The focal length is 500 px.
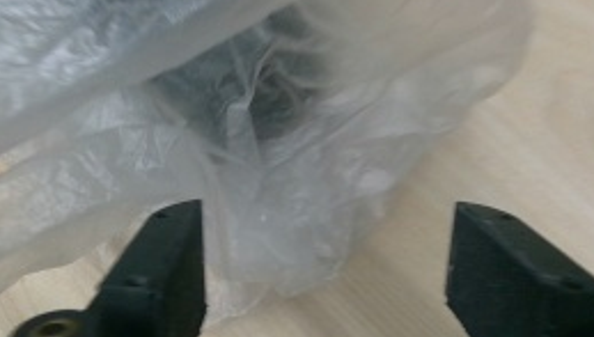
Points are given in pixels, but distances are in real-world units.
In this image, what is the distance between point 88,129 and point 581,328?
0.179m

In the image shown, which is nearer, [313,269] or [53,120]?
[313,269]

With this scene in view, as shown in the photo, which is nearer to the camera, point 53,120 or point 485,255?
point 485,255

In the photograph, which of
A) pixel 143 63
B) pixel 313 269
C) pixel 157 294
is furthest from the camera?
pixel 143 63

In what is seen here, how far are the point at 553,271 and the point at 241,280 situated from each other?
0.116 meters

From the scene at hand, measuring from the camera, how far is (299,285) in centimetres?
17.2

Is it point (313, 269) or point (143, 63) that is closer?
point (313, 269)

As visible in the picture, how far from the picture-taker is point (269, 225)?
17.2 centimetres

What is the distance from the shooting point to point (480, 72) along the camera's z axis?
0.616ft

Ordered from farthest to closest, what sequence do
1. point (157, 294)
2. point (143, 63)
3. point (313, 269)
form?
point (143, 63), point (313, 269), point (157, 294)

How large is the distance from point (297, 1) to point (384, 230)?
0.297 feet

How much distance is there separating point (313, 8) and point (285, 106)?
0.039 metres

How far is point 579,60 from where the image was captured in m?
0.186

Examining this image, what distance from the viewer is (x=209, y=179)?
0.177 m

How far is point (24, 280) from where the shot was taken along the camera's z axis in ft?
0.616

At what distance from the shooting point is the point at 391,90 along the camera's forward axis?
0.184m

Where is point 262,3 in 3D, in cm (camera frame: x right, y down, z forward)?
(-1.3, -6.1, 19.1)

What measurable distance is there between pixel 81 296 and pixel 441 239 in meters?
0.134

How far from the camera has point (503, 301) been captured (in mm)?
82

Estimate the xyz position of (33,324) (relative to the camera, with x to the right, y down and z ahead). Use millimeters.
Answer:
(-37, 22, 66)

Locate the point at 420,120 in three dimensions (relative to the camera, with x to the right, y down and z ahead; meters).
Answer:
(0.044, -0.017, 0.180)

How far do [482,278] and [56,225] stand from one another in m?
0.157

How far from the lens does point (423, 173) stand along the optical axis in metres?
0.180
